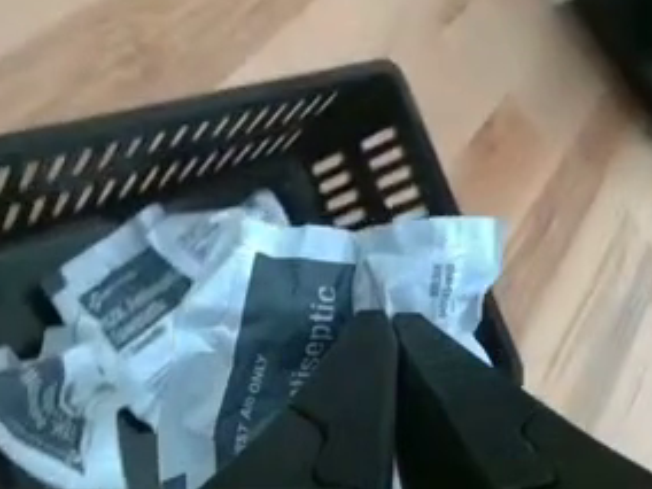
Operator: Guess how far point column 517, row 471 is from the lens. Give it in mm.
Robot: 62 mm
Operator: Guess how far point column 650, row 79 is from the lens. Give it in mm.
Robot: 408 mm
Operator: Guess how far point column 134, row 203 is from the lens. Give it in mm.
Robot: 228 mm
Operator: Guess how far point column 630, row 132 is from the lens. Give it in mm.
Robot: 419 mm
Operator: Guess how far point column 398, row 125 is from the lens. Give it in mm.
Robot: 240 mm
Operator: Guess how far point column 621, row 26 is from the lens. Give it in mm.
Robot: 401 mm
